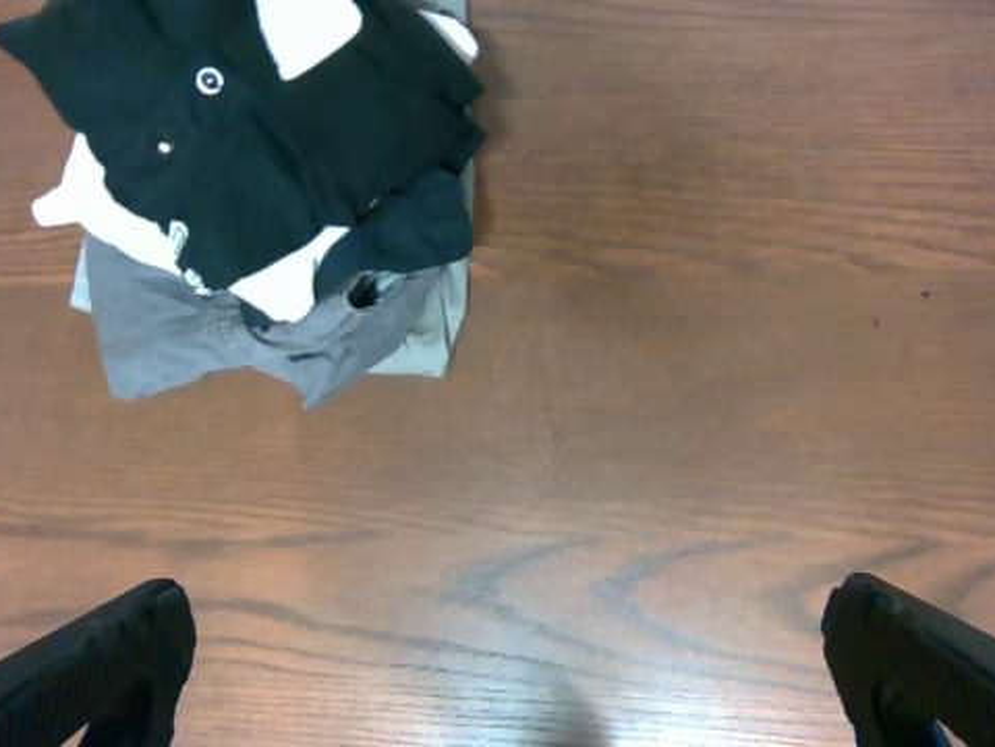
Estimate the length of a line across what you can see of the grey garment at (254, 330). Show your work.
Actual span ≈ 21.7 cm
Endpoints: (93, 316), (401, 344)
Apparent span = √((401 - 93)² + (344 - 316)²) = 309 px
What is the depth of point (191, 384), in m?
0.504
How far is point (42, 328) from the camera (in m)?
0.527
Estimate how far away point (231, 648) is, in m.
0.469
